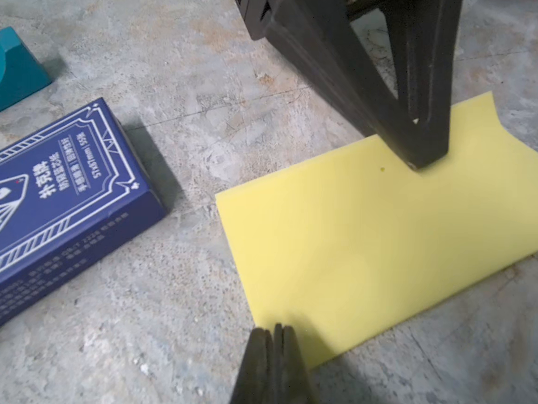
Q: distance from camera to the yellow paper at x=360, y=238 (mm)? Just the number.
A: 111
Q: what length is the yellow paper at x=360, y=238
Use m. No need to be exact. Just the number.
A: 0.12
